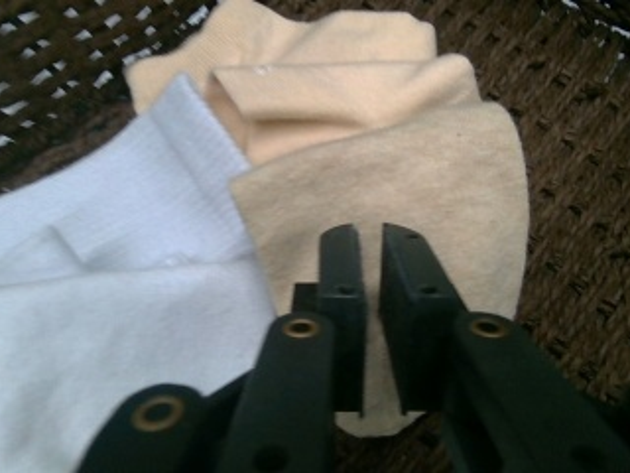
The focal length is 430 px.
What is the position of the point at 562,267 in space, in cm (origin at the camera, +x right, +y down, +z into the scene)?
(8.8, 1.1, 14.9)

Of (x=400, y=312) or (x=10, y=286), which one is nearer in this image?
(x=400, y=312)

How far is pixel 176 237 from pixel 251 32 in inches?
3.64

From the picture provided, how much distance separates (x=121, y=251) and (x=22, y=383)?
50mm

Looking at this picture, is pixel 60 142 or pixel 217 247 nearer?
pixel 217 247

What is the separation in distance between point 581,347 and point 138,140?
167 mm

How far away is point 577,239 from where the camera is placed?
153 mm

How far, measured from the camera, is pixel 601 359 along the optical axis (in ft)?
0.451

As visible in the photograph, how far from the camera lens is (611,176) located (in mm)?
163

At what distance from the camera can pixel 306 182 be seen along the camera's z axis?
0.099 metres

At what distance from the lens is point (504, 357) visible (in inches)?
2.45

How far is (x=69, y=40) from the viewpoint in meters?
0.151

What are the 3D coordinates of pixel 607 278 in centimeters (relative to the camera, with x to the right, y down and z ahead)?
(10.3, 1.5, 14.7)

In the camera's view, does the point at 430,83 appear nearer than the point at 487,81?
Yes

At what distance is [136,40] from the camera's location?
169 mm

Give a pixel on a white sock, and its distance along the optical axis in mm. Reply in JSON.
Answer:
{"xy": [54, 326], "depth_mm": 106}

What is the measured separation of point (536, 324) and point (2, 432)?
0.153 m

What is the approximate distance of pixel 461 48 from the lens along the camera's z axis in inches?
7.34
